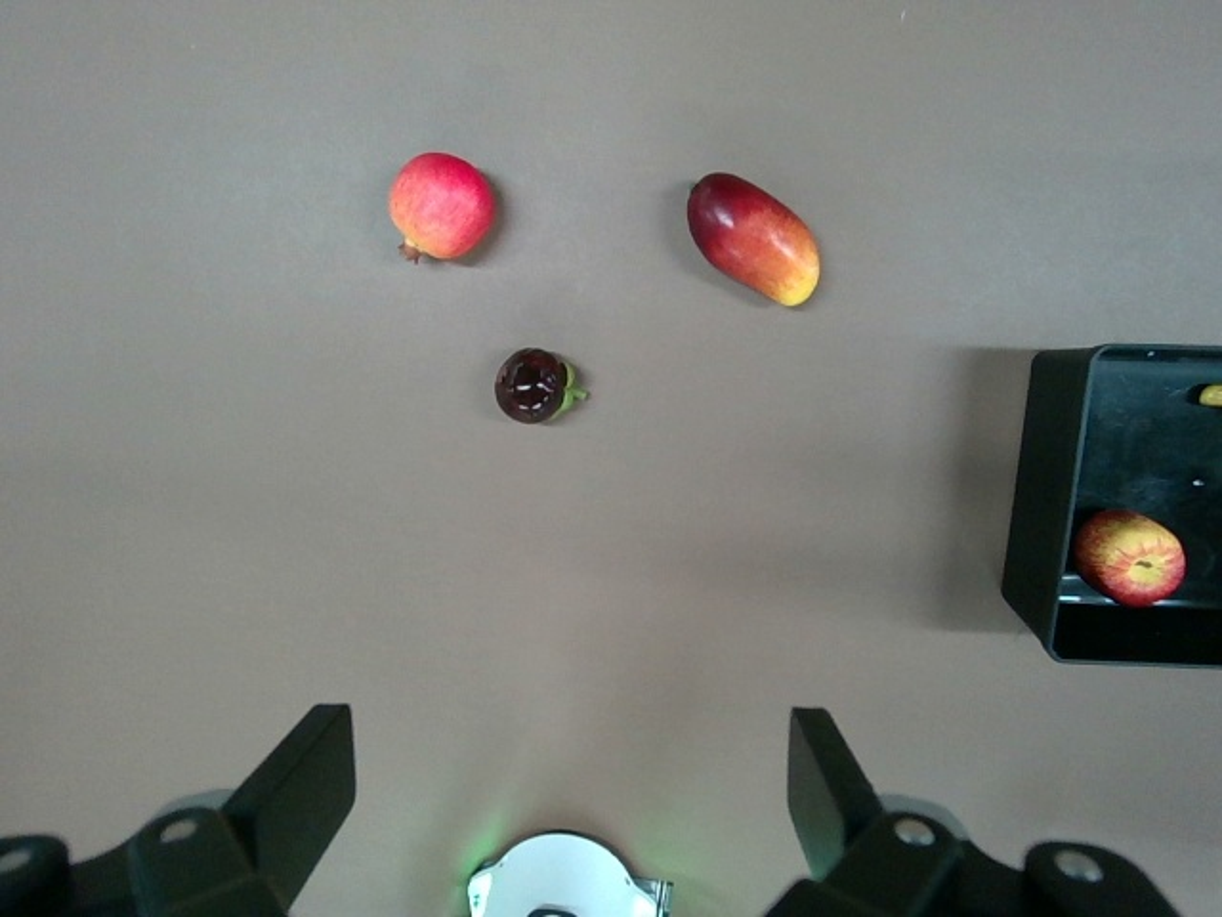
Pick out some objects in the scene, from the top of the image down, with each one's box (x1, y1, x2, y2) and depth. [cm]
- red apple: [388, 153, 496, 262]; 55.4 cm
- red apple: [687, 172, 821, 308]; 55.6 cm
- black plastic bin: [1002, 344, 1222, 667]; 62.4 cm
- red apple: [1073, 510, 1186, 608]; 57.9 cm

